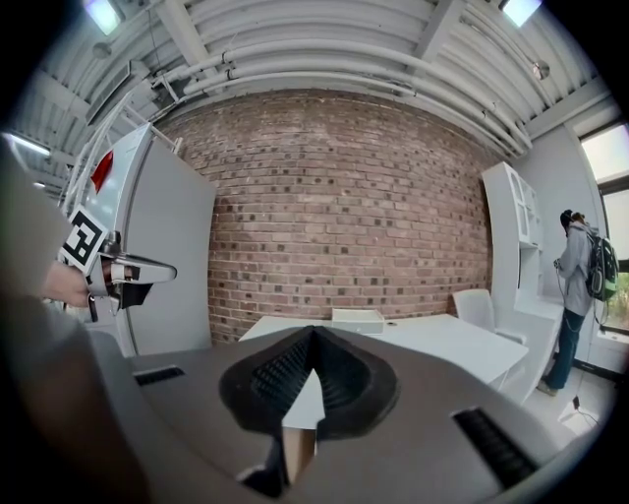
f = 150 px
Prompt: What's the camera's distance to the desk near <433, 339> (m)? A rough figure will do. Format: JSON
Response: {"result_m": 0.53}

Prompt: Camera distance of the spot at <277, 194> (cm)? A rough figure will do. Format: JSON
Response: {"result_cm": 84}

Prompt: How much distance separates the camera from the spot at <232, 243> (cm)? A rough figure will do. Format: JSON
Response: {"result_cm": 82}

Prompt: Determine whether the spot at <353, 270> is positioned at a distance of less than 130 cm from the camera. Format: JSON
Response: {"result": true}

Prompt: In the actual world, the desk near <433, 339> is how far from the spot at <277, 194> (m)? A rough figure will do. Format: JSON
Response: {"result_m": 1.12}

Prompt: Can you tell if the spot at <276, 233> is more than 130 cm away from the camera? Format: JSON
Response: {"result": false}

